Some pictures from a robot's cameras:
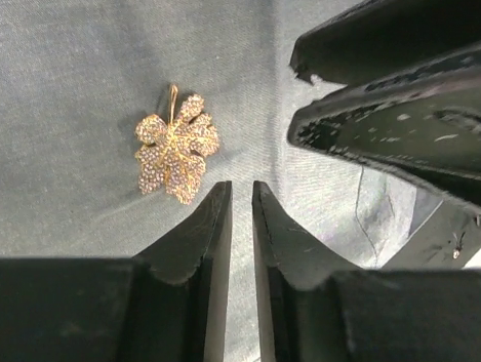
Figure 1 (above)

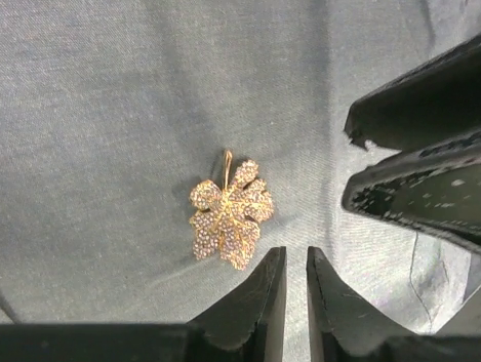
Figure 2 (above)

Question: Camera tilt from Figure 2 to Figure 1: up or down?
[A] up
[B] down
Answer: [B] down

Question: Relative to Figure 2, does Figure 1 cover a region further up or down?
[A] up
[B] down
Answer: [B] down

